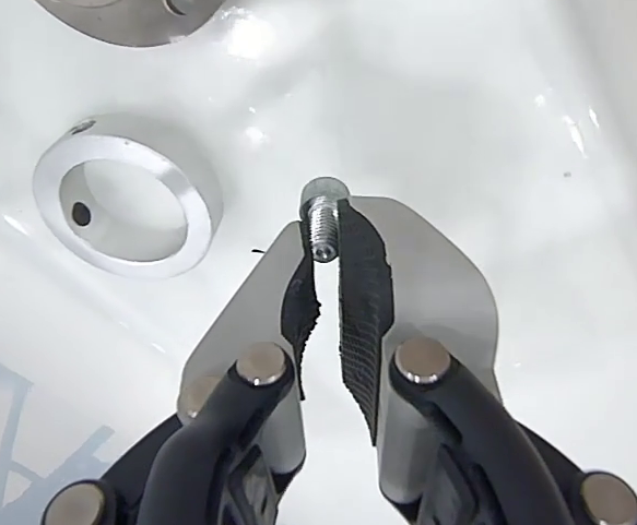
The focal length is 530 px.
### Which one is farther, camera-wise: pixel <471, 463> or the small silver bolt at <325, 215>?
small silver bolt at <325, 215>

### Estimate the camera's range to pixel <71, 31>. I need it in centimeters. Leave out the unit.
13.3

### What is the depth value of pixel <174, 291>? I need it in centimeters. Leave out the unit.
19.4

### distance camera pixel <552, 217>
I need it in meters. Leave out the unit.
0.153

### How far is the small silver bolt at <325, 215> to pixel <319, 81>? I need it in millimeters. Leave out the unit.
36

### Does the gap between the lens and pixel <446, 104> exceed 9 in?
No.

